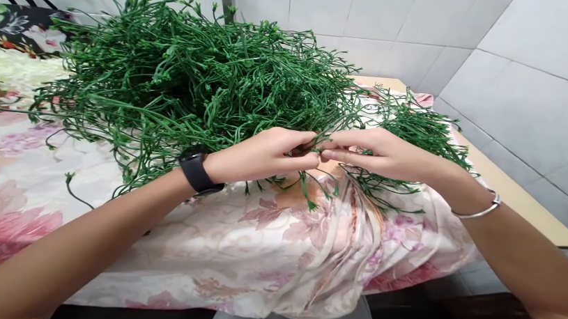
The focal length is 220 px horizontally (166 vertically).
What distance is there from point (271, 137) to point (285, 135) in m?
0.013

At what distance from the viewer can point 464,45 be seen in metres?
0.550

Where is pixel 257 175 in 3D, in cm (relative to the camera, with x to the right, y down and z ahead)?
(-2.3, 1.7, 19.4)

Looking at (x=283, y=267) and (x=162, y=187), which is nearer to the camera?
(x=162, y=187)

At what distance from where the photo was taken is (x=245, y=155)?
19.1 centimetres

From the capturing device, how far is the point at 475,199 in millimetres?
192

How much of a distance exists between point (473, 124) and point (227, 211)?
0.713 meters

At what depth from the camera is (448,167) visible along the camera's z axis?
18.9 centimetres

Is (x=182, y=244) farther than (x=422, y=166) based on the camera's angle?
Yes

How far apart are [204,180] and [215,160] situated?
0.023 m

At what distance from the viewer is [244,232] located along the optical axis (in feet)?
0.774

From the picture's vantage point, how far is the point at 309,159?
0.695 feet

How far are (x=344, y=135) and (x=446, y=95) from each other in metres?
0.714

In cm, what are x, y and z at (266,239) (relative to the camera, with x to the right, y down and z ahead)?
(-1.6, 10.4, 23.4)

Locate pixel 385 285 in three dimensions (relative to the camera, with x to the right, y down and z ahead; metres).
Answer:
(0.150, 0.242, 0.344)

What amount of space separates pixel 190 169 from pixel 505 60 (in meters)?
0.772

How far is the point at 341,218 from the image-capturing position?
0.810ft

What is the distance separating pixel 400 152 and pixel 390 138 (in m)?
0.018

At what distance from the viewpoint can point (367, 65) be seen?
0.619 metres

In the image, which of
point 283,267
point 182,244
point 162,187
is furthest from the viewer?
point 283,267

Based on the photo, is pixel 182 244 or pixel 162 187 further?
pixel 182 244

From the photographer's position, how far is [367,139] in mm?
200

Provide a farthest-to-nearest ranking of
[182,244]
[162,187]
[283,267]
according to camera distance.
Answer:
[283,267] → [182,244] → [162,187]
